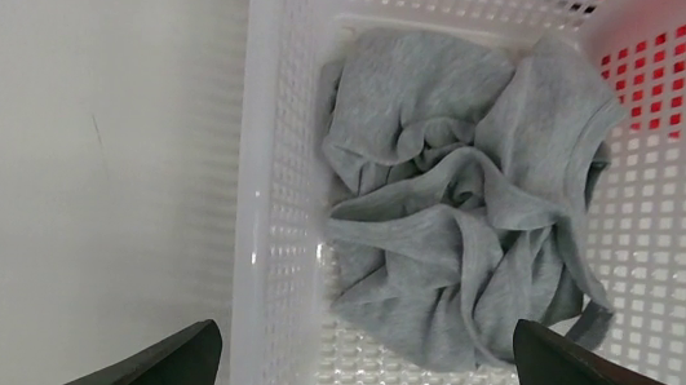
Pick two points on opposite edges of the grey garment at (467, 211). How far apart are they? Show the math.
Physical size ≈ 20.4 cm
Opposite edges: (460, 370), (476, 46)
Apparent size = √((476 - 460)² + (370 - 46)²) = 324 px
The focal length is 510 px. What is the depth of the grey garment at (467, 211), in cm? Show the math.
Distance from the camera = focal length × physical size / apparent size = 510 × 20.4 / 324 = 32.1 cm
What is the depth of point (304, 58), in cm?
30.2
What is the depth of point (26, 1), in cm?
31.7
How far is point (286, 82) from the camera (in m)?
0.27
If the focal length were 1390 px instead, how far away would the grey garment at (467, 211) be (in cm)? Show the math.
Distance from the camera = focal length × physical size / apparent size = 1390 × 20.4 / 324 = 87.5 cm
